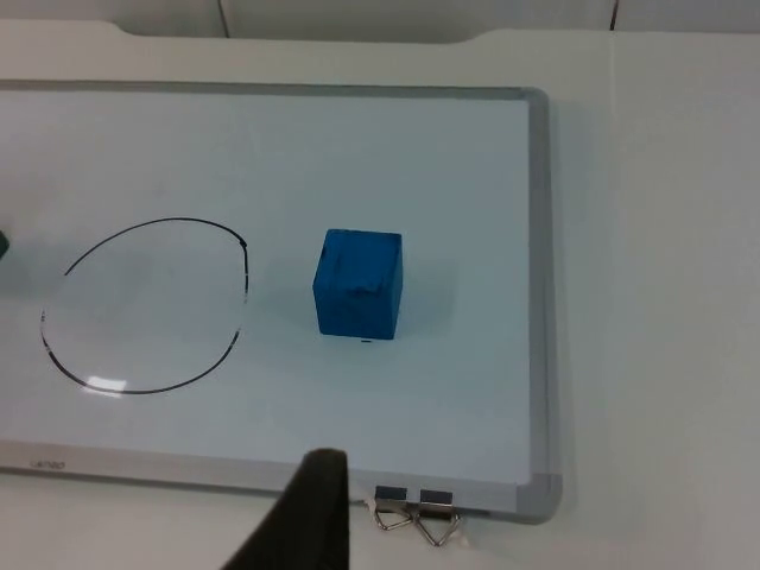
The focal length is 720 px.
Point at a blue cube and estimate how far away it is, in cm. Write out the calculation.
Location: (358, 287)
Edges: (353, 336), (361, 231)
Size in pixels = √((361 - 353)² + (336 - 231)²) = 105 px
True size ≈ 6.6 cm
Distance = focal length × true size / size in pixels = 720 × 6.6 / 105 = 45.3 cm
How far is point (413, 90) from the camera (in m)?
0.635
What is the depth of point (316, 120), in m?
0.618
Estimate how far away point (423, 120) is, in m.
0.608
